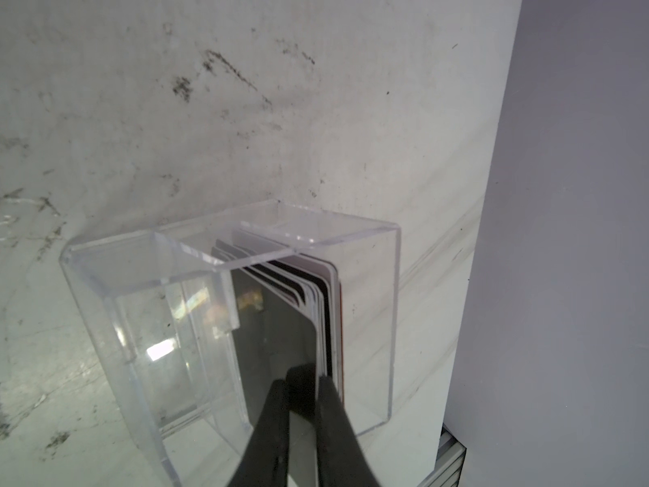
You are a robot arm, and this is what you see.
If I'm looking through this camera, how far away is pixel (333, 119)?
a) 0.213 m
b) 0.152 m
b
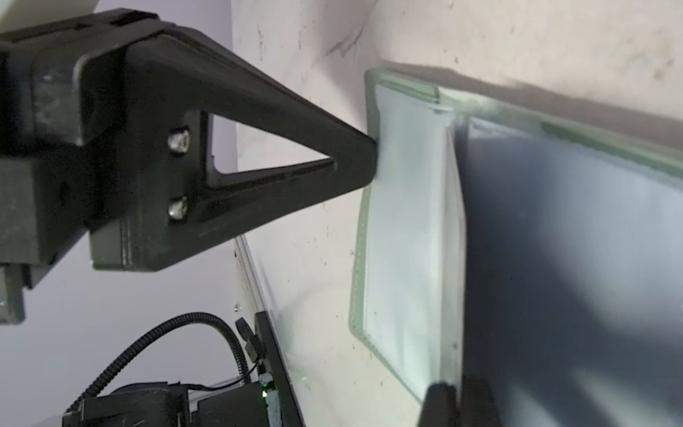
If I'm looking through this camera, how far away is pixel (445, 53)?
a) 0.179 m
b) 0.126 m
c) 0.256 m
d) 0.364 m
b
